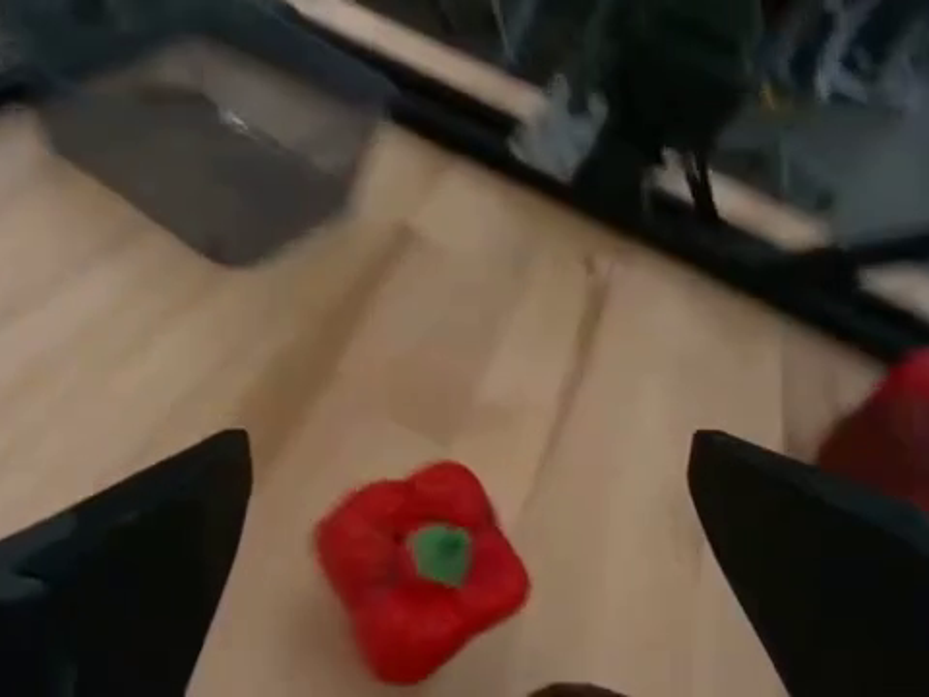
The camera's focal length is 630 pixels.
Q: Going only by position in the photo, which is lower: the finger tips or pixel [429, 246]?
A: The finger tips.
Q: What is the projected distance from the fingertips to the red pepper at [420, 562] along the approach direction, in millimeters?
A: 65 mm.
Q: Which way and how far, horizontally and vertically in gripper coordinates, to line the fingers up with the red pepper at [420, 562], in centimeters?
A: Left by 1.1 cm; down by 7.2 cm.
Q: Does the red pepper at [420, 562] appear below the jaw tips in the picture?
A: Yes.
